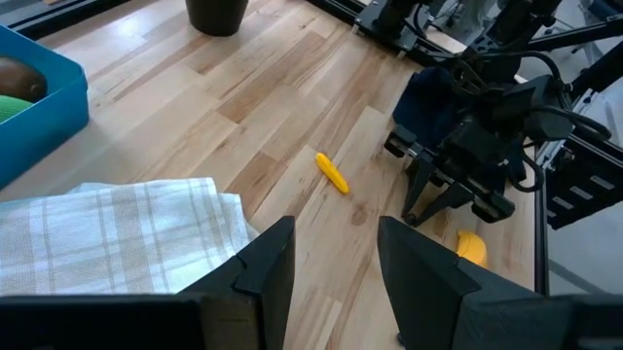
sideways offset of the brown kiwi from fingertips = 31.0 cm to the left.
fingers to the brown kiwi forward along the tool axis = 23.9 cm.
vertical aim offset for the brown kiwi, gripper frame = 3.9 cm up.
